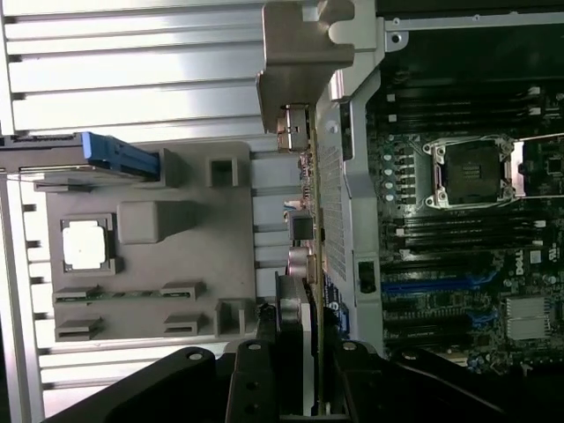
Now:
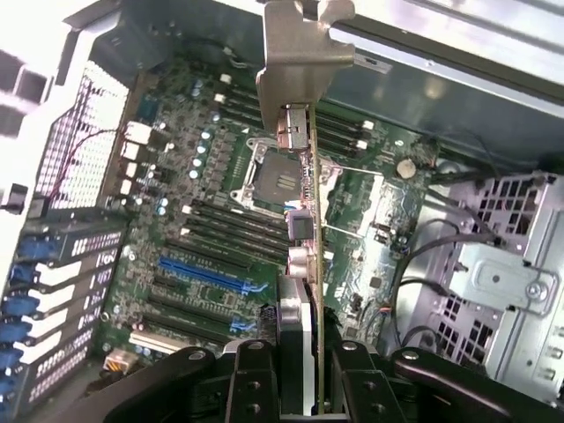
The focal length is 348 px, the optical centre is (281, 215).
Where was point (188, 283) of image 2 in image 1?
[414, 298]
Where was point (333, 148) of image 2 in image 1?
[503, 124]
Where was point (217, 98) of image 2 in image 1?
[390, 119]
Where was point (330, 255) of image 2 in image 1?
[541, 222]
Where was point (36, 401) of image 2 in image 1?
out of view
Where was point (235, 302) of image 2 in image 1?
[463, 299]
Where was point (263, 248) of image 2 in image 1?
[472, 240]
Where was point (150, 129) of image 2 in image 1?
hidden
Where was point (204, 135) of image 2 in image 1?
[386, 157]
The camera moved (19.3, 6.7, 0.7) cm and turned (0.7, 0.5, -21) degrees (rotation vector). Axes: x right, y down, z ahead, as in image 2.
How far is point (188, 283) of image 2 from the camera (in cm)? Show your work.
Match in image 1: (414, 298)
Lens distortion: small
Corrected for the turn = (414, 298) rotated by (-0.7, -0.5, 21) degrees = (372, 344)
Disparity in x = 372 − 188 = 184 px
Pixels from centre = 372 − 281 = 91 px
Depth = (focal length × move right − pixels from centre × move ahead) ÷ disparity = (348 × 19.3 − 91 × 0.7) ÷ 184 = (6716.4 − 63.7) ÷ 184 = 6652.7 ÷ 184 = 36.2 cm
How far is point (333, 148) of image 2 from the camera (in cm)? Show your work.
Match in image 1: (503, 124)
Lens distortion: small
Corrected for the turn = (503, 124) rotated by (-0.7, -0.5, 21) degrees = (515, 213)
Disparity in x = 515 − 333 = 182 px
Pixels from centre = 515 − 281 = 234 px
Depth = (focal length × move right − pixels from centre × move ahead) ÷ disparity = (348 × 19.3 − 234 × 0.7) ÷ 182 = (6716.4 − 163.8) ÷ 182 = 6552.6 ÷ 182 = 36.0 cm
